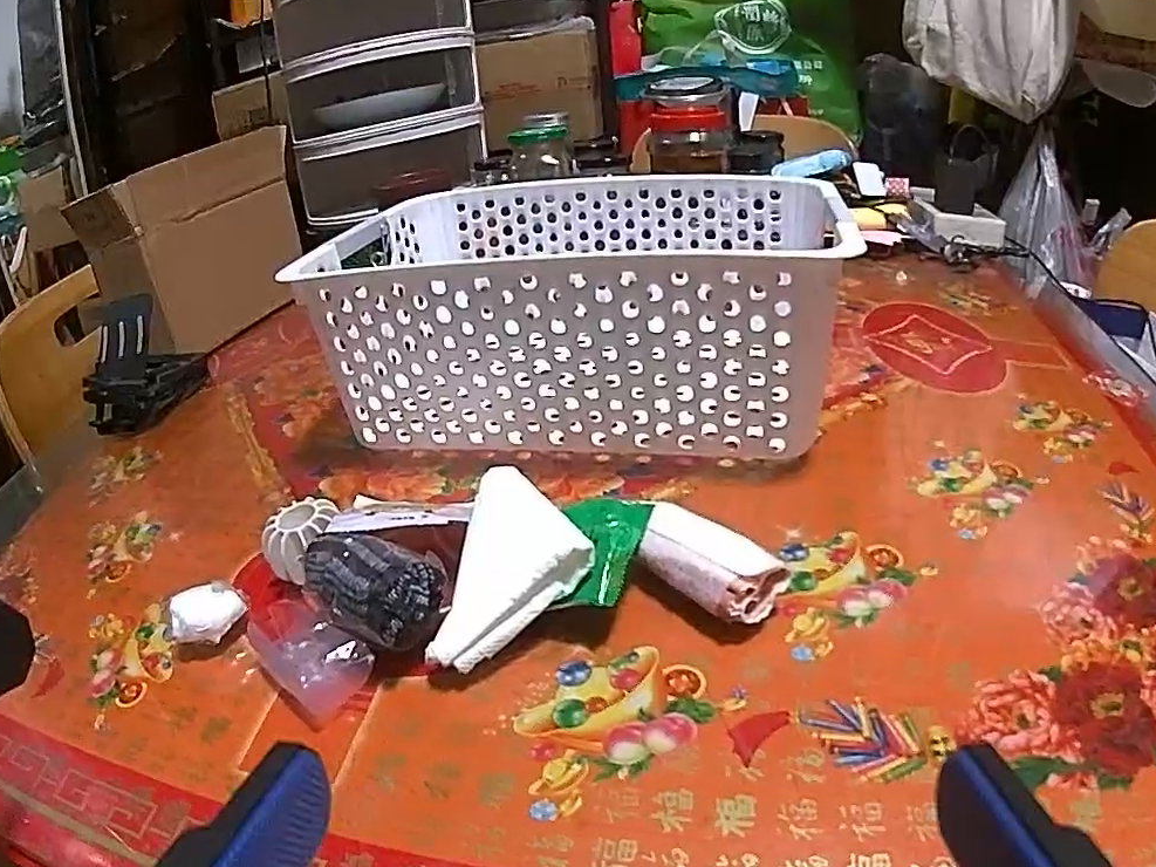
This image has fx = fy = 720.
Prompt: How wide is the pink-ended roll, for grasping purposes?
Response: 34 mm

Prompt: How far away from the viewer does the pink-ended roll sit?
Response: 282 mm

Prompt: Give me a length estimate for the pink-ended roll.
Response: 62 mm

